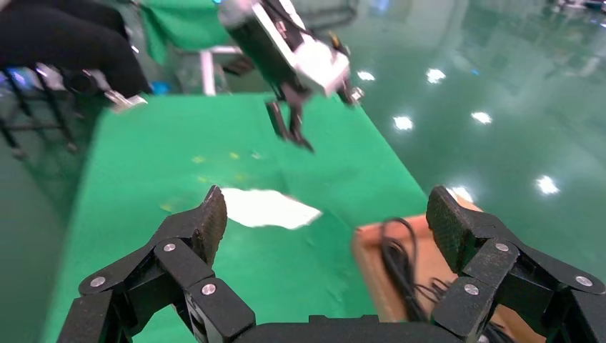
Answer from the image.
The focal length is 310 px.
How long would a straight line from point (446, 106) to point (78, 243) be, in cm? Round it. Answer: 243 cm
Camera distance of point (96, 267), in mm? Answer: 423 mm
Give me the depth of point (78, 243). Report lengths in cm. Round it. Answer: 45 cm
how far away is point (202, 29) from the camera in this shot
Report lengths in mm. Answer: 1596 mm
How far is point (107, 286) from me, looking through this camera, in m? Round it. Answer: 0.08 m
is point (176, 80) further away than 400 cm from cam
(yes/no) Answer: no
